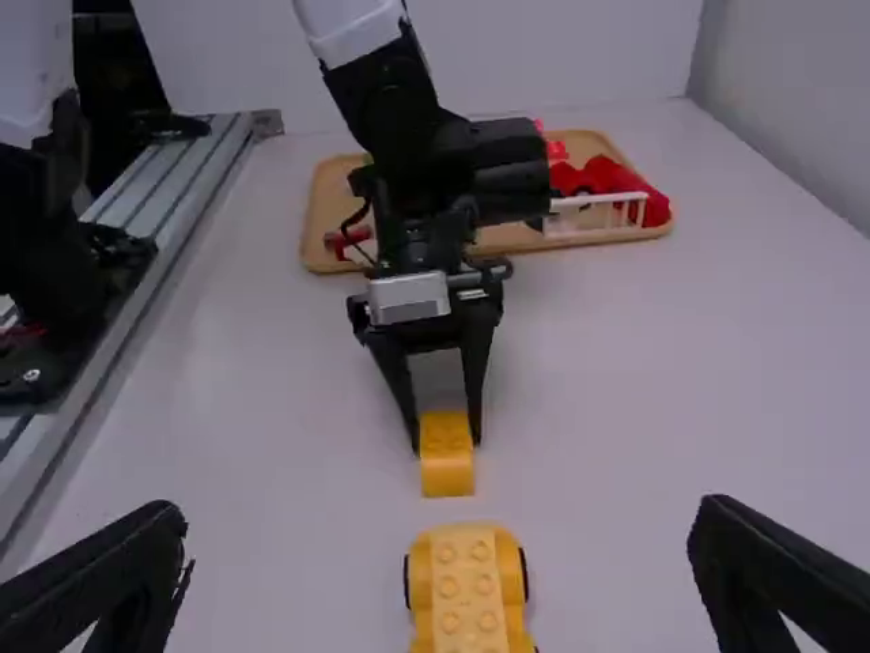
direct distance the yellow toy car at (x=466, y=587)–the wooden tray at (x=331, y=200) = 486 mm
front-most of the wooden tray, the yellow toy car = the yellow toy car
